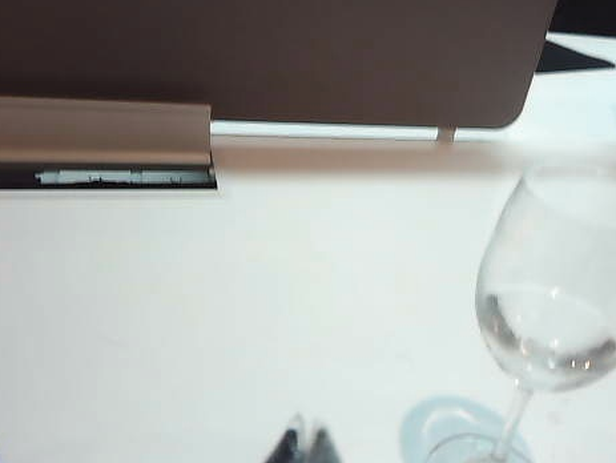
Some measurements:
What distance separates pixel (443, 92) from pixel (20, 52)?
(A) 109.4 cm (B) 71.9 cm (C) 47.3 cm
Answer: C
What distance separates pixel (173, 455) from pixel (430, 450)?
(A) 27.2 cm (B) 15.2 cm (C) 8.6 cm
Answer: B
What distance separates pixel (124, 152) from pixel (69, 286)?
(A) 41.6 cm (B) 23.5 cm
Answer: B
